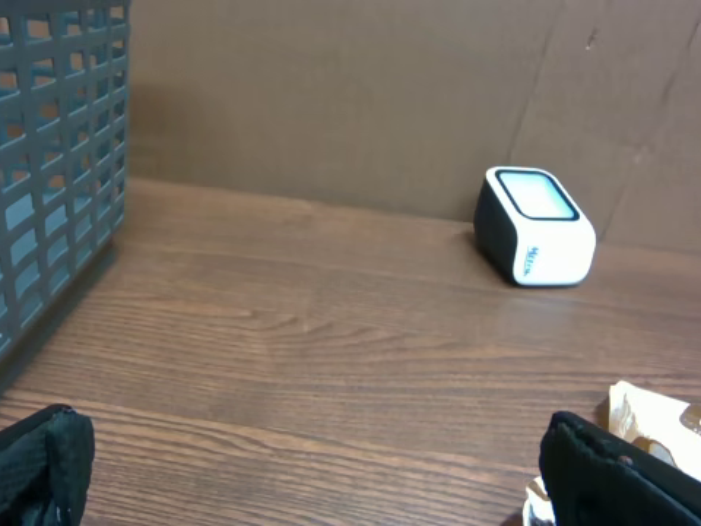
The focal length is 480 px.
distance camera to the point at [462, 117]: 0.568 m.
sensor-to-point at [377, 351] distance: 0.378 m.
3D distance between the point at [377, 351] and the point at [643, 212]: 0.436 m.
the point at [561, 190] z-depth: 0.529 m.
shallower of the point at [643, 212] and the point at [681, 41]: The point at [681, 41].
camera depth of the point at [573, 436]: 0.088 m.
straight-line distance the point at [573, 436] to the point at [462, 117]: 0.528 m.
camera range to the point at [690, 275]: 0.581 m.
